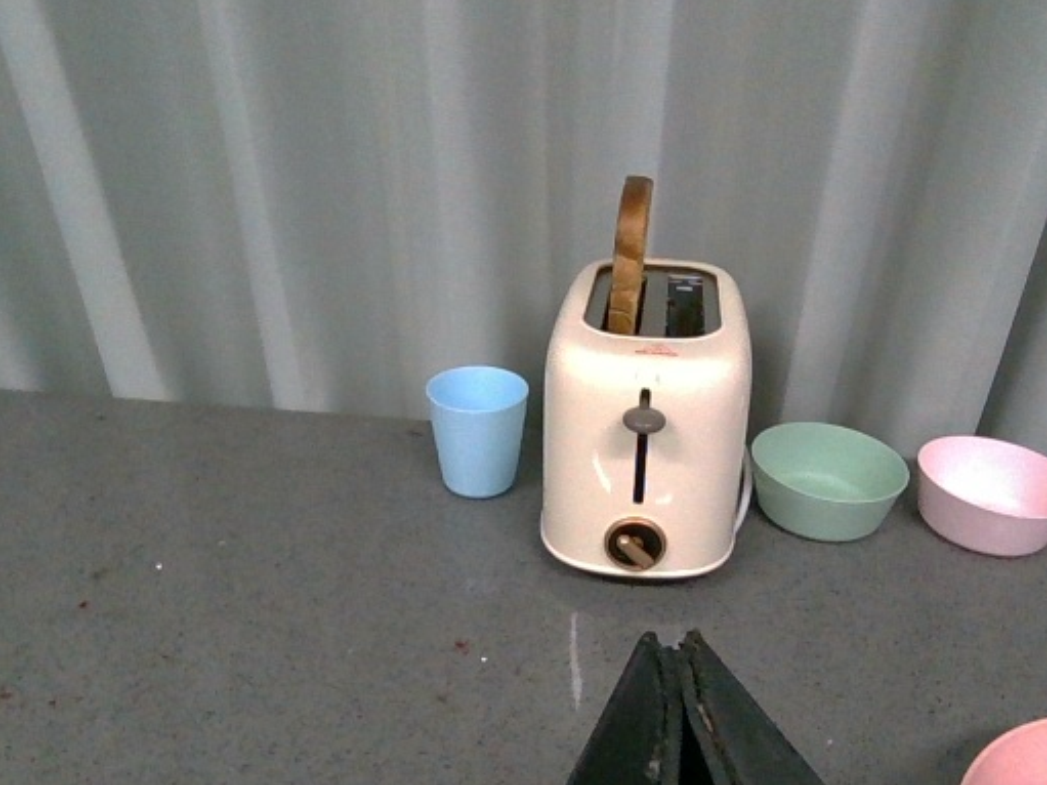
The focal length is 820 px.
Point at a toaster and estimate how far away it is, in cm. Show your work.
Position in the image: (648, 406)
Endpoints: (543, 416), (746, 420)
Span in the image = sqrt((746 - 543)^2 + (420 - 416)^2) = 203 px
Real span: about 12.3 cm
Depth = focal length * real span / span in the image = 820 * 12.3 / 203 = 49.7 cm
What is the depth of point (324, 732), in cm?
43.7
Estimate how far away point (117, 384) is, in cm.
77.7
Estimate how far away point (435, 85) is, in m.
0.581
